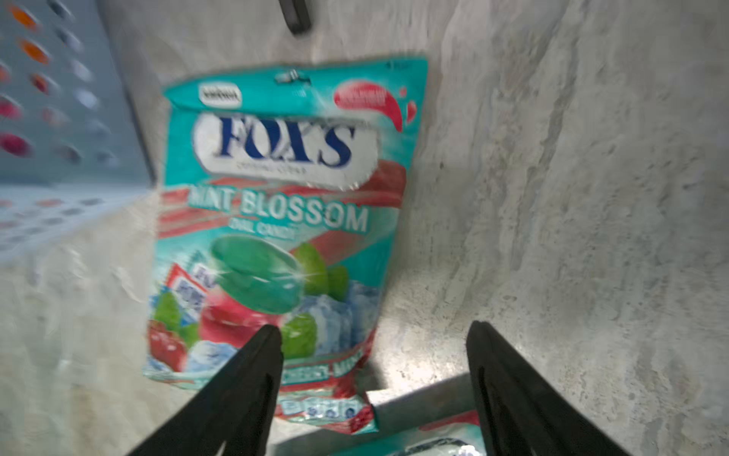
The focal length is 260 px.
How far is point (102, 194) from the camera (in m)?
0.133
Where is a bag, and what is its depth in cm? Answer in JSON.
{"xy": [292, 146], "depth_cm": 12.4}
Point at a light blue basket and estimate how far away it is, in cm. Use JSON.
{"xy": [74, 167], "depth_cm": 12.0}
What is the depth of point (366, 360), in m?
0.134
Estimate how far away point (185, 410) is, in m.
0.061
